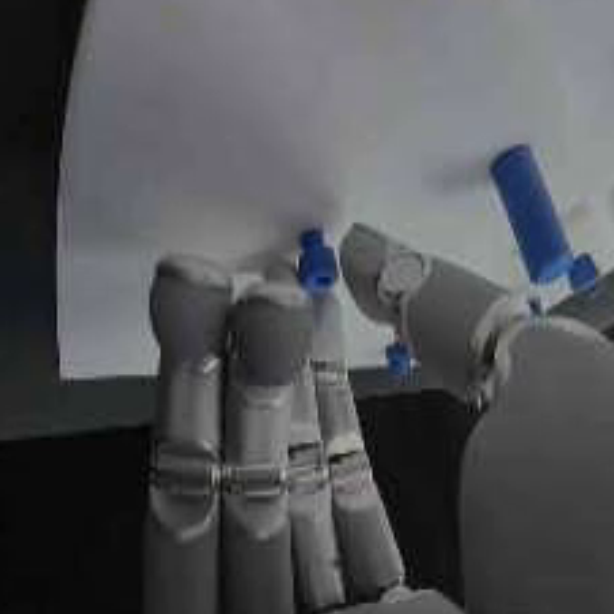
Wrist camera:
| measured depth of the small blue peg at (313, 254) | 12.6 centimeters. |
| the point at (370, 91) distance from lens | 9.9 centimeters. |
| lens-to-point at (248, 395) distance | 8.3 centimeters. |
